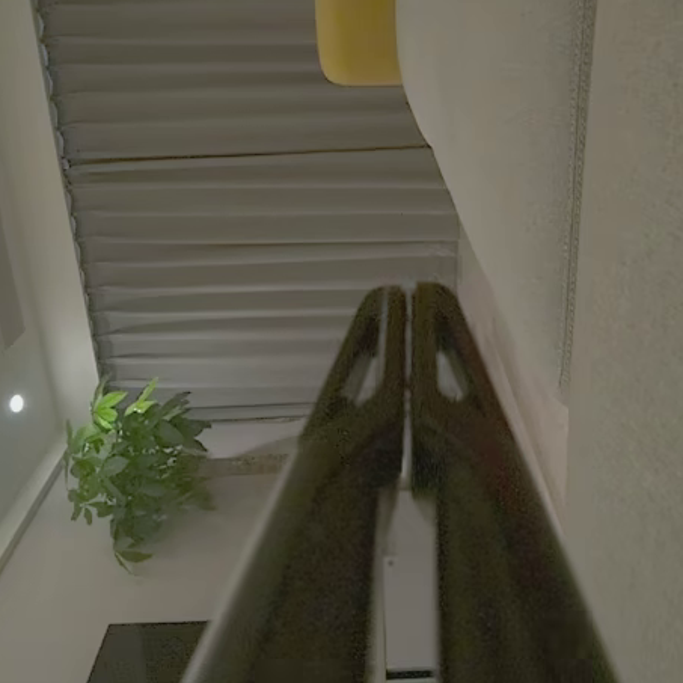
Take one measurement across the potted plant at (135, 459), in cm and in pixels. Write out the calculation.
True size ≈ 67.7 cm
Edges: (132, 401), (142, 559)
Size in pixels = √((142 - 132)² + (559 - 401)²) = 158 px
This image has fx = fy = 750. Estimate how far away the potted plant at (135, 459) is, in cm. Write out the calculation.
Depth = focal length × true size / size in pixels = 750 × 67.7 / 158 = 321.4 cm
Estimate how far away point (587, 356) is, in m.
0.396
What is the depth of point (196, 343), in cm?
398.8
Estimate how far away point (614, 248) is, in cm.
33.8
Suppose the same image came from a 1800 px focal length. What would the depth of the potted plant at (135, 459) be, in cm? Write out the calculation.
Depth = focal length × true size / size in pixels = 1800 × 67.7 / 158 = 771.3 cm
